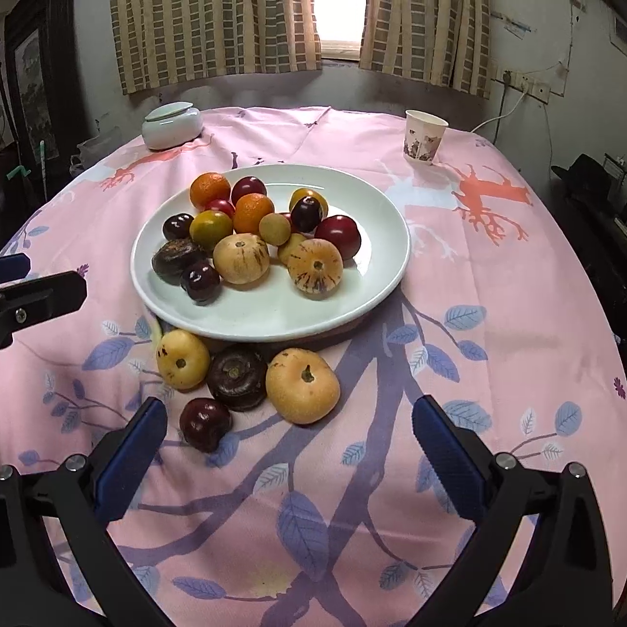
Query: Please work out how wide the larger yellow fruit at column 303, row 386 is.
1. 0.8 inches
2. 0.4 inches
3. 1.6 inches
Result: 3
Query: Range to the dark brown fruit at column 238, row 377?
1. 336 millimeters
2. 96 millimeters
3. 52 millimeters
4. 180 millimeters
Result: 4
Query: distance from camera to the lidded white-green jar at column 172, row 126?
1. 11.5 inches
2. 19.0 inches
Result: 2
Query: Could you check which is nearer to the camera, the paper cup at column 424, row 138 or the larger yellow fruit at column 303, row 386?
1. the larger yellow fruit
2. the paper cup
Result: 1
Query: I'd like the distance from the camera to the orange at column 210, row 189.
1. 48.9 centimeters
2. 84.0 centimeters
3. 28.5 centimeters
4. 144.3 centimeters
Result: 3
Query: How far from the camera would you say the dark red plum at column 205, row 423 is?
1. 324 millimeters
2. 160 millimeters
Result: 2
